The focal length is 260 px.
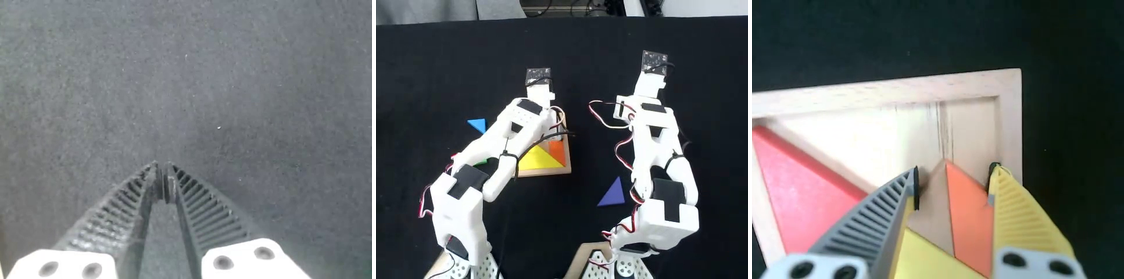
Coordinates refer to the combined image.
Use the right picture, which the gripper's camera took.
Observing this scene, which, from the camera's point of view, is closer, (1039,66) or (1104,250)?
(1039,66)

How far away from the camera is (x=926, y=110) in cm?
12.7

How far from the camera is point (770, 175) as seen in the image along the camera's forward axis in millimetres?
123

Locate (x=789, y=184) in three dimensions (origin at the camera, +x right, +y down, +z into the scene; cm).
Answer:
(-6.7, 2.2, 12.5)

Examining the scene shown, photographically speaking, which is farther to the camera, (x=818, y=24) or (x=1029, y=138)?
(x=1029, y=138)

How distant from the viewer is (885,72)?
0.118m

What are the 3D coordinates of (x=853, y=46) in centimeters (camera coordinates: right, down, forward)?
(-3.4, -3.9, 11.5)

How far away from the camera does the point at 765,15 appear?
0.363ft

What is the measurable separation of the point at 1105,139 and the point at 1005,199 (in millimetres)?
71

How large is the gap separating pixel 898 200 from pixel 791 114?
6.4 centimetres

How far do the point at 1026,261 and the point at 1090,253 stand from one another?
0.107m

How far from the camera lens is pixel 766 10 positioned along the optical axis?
11.0cm

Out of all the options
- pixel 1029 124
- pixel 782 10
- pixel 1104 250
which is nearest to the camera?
pixel 782 10

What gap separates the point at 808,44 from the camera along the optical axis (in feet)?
0.372

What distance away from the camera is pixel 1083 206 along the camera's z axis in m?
0.144

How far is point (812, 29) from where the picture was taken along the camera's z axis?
0.113 metres

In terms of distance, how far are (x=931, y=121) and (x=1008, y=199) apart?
1.98 inches
